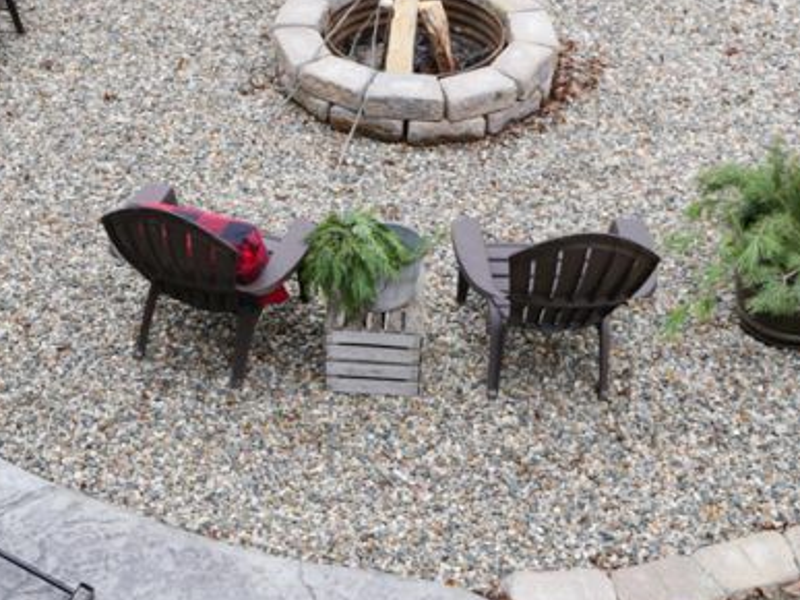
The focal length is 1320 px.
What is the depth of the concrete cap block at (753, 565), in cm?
417.6
